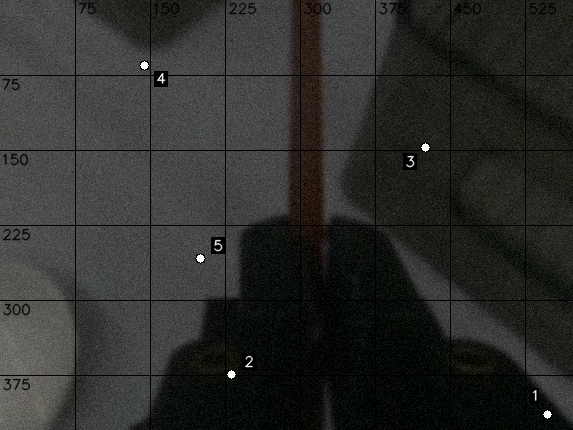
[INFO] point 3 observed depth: 154 millimetres
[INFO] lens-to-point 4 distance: 220 millimetres
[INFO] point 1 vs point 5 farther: point 5
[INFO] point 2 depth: 67 millimetres
